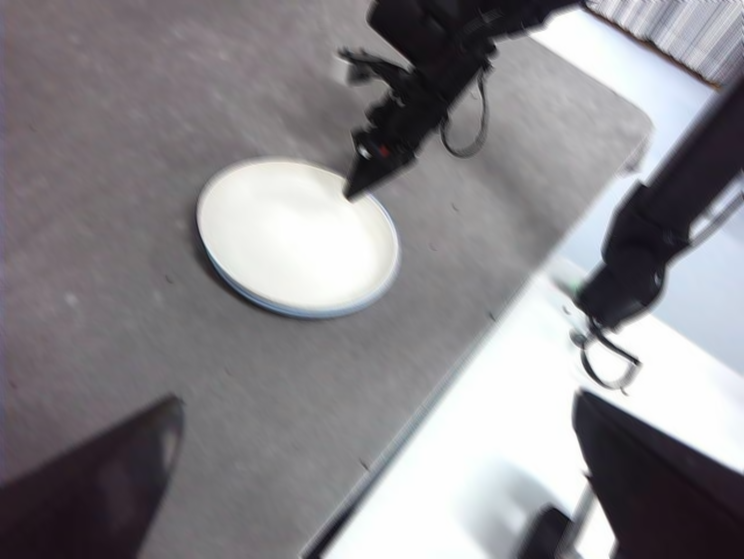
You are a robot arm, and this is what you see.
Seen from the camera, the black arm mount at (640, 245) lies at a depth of 53.0 cm.
